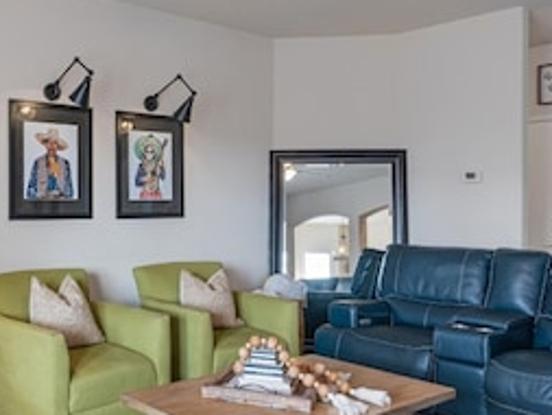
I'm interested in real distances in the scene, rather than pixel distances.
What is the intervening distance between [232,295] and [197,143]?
4.21ft

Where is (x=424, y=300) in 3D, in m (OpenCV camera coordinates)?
(0.94, 0.63, 4.51)

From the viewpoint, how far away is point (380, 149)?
5.54 metres

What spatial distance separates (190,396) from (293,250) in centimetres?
300

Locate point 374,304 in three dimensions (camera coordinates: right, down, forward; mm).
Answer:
(612, 657, 4456)

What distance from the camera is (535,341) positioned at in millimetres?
4050

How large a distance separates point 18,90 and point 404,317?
2.93 metres

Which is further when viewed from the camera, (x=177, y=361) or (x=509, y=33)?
(x=509, y=33)

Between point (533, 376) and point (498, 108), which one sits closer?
point (533, 376)

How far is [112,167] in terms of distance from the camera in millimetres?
4204

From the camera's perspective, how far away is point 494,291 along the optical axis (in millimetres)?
4342

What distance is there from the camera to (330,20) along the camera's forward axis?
16.5 ft

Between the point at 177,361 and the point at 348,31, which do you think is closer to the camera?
the point at 177,361

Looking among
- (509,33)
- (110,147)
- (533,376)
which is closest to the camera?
(533,376)

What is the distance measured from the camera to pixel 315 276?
5467 mm

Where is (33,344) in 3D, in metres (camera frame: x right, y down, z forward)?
(-1.16, 0.66, 2.81)

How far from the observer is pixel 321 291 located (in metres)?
5.16

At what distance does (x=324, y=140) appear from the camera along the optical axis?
5.49 meters

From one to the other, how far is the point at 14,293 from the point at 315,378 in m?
1.76

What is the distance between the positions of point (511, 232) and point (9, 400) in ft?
12.2

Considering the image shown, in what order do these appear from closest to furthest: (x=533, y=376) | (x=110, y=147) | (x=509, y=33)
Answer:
(x=533, y=376) → (x=110, y=147) → (x=509, y=33)

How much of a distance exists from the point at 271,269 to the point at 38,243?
2153 millimetres

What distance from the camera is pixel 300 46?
547cm
